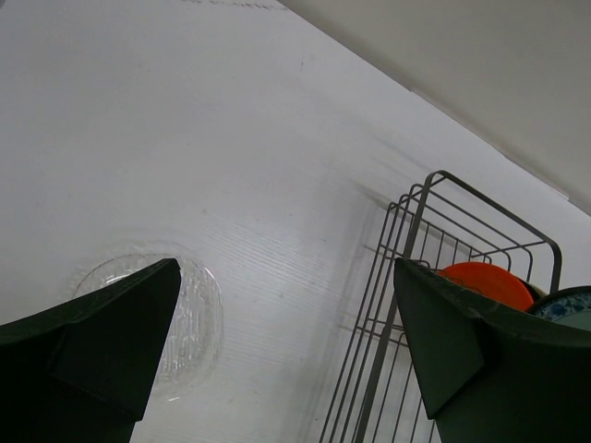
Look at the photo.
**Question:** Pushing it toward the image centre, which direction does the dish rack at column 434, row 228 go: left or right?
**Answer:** Left.

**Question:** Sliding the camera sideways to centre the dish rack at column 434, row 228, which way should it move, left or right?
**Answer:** Right.

